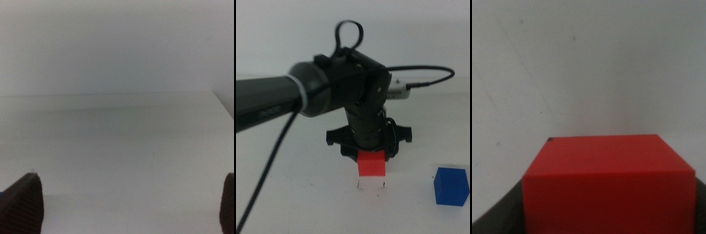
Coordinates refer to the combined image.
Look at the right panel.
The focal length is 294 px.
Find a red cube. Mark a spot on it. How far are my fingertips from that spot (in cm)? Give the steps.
Where the fingertips would meet: at (607, 193), depth: about 11.9 cm
Red cube: at (609, 182), depth: about 9.7 cm
Forward = object depth - fingertip depth = 9.7 - 11.9 = -2.2 cm
Right of the fingertips: about 0.0 cm
Down from the fingertips: about -1.0 cm
Distance = sqrt(forward^2 + right^2 + down^2) = sqrt((-2.2)^2 + 0.0^2 + (-1.0)^2) = 2.4 cm
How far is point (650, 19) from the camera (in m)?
0.175
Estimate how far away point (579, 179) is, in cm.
9.7
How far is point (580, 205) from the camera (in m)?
0.097
